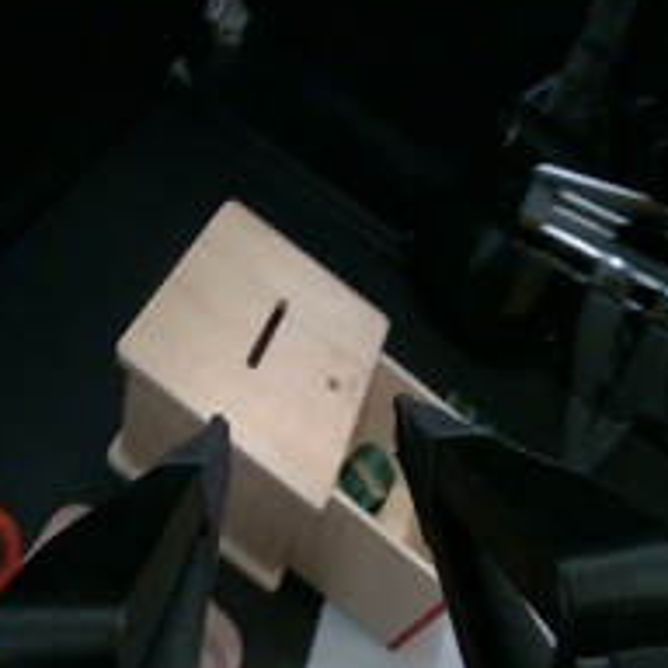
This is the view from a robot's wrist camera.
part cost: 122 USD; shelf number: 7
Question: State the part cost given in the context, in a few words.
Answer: 122 USD

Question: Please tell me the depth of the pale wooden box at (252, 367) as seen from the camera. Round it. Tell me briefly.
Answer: I'd say 38 centimetres.

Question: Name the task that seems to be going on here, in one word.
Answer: Sorting

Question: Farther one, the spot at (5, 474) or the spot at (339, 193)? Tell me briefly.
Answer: The spot at (339, 193) is more distant.

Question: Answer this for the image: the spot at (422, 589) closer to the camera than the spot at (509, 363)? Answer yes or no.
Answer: yes

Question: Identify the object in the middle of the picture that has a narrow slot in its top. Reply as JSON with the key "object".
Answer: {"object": "wooden box"}

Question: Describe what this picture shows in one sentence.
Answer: A dark gripper reaches toward a light wooden box with a slotted top and an open drawer holding a green item, set on a dark surface.

